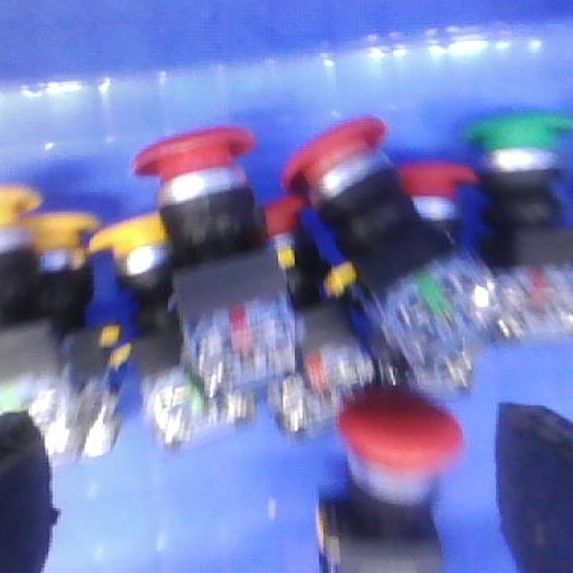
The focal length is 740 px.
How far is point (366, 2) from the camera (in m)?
0.283
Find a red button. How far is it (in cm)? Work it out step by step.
Pixel: (393, 428)
Endpoints: (342, 412), (460, 448)
Span in the image = √((460 − 342)² + (448 − 412)²) = 123 px
Actual span ≈ 3.6 cm
Distance = focal length × actual span ÷ span in the image = 740 × 3.6 ÷ 123 = 21.7 cm
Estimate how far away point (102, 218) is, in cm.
26.6
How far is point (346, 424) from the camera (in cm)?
22.5
